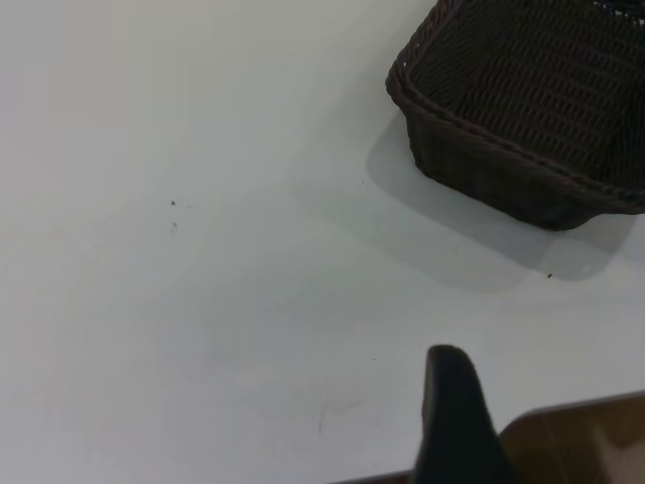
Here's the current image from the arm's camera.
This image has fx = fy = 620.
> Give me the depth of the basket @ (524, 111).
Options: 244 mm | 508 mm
508 mm
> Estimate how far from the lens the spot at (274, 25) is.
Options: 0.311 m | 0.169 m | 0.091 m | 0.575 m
0.575 m
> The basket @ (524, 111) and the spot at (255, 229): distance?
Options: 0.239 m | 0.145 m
0.239 m
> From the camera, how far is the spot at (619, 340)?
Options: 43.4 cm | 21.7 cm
43.4 cm
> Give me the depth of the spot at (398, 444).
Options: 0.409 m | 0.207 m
0.409 m
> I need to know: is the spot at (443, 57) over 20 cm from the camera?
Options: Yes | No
Yes
